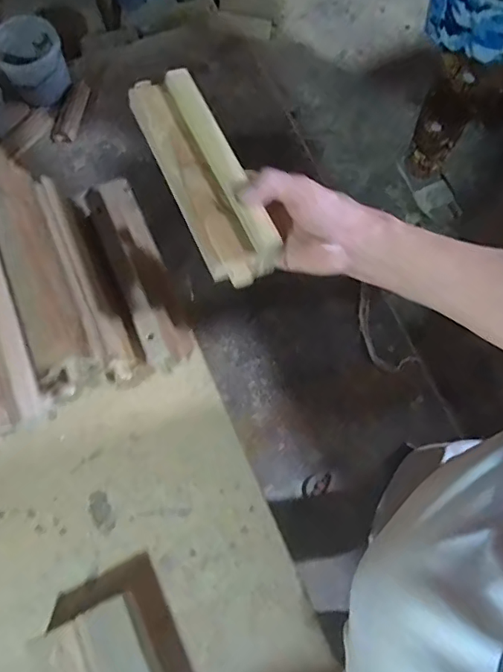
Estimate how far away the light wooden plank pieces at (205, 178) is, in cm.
48.0
